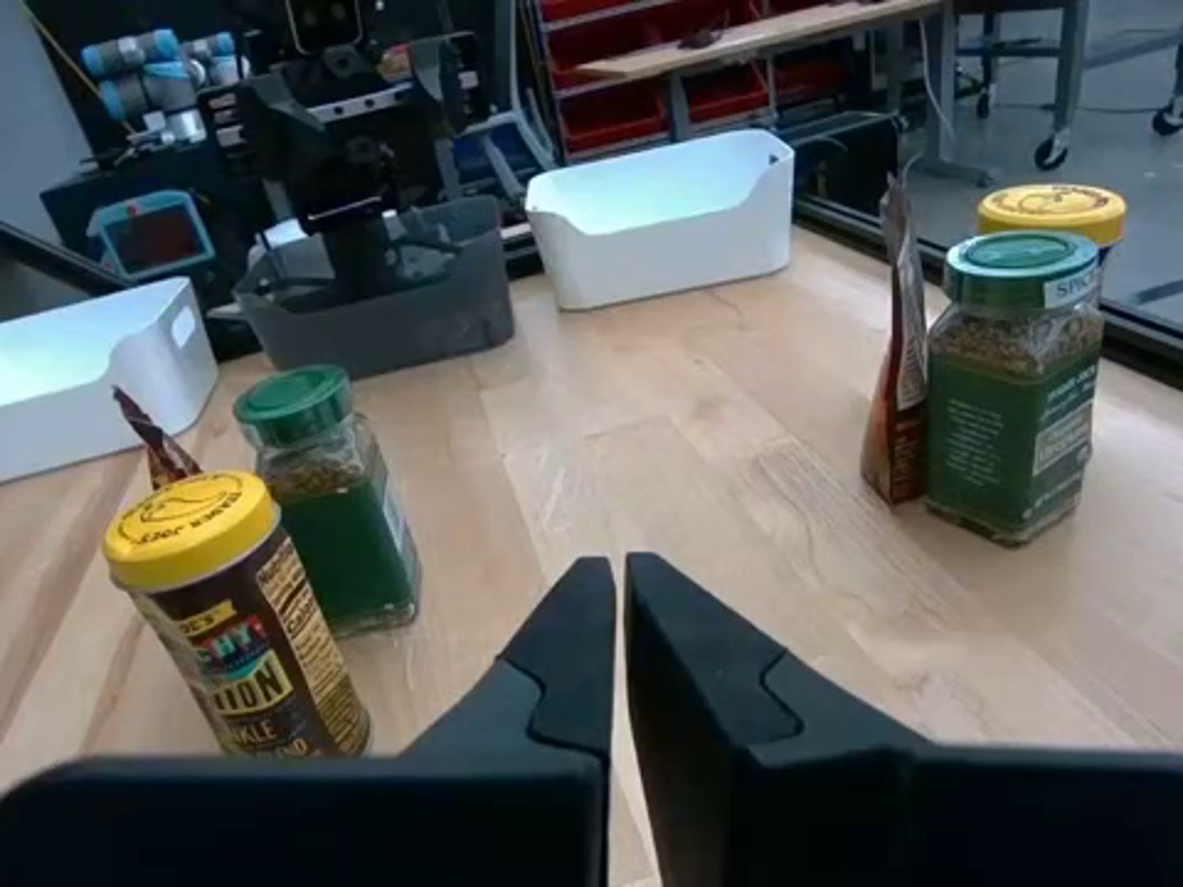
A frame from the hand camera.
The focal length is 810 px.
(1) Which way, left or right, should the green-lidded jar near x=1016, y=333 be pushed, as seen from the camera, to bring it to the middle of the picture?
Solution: left
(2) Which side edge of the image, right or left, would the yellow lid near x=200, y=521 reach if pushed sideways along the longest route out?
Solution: right
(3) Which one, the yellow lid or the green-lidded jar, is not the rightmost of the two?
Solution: the yellow lid
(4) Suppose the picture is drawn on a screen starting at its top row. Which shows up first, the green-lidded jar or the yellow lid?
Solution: the green-lidded jar
